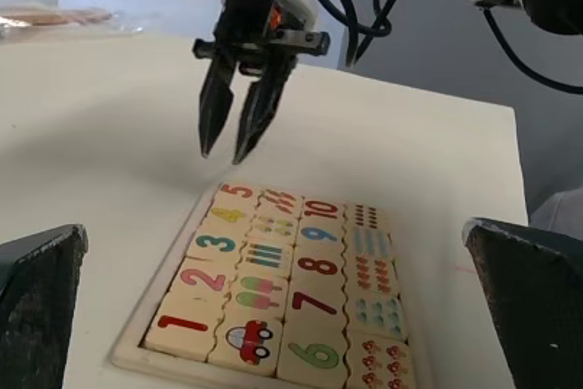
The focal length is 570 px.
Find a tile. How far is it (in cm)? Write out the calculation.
Pixel: (313, 349)
Endpoints: (281, 349), (342, 361)
Span in pixels = sqrt((342 - 281)^2 + (361 - 349)^2) = 62 px
True span ≈ 2.7 cm
Distance from the camera = focal length * true span / span in pixels = 570 * 2.7 / 62 = 24.8 cm
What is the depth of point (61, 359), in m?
0.09
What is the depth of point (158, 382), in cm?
23.1
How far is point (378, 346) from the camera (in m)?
0.26
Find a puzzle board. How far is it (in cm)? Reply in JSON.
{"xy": [277, 304], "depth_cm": 28.4}
